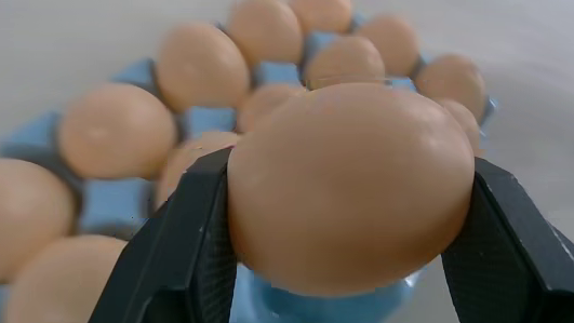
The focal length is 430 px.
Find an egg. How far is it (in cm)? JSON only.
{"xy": [350, 191], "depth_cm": 7.1}
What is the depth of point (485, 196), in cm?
7.5
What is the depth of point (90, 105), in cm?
14.3
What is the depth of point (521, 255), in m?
0.063
